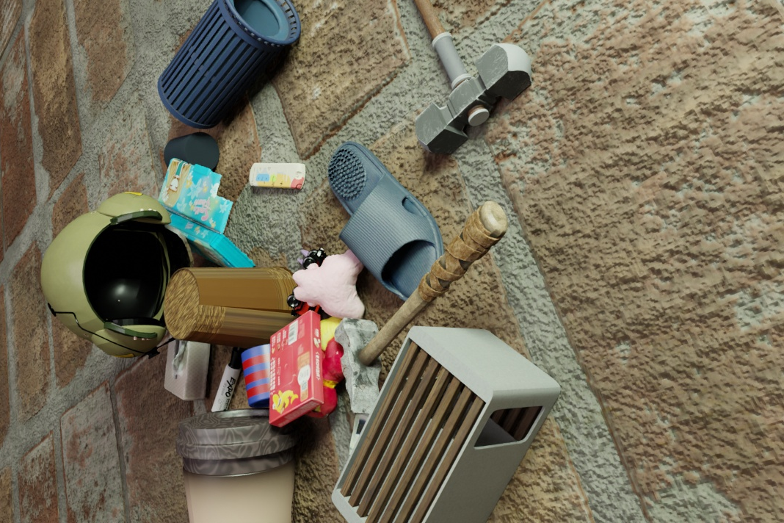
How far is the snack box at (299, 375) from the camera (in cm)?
88.6
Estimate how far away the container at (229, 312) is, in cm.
98.5
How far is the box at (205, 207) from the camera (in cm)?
112.7
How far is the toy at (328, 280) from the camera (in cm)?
88.4
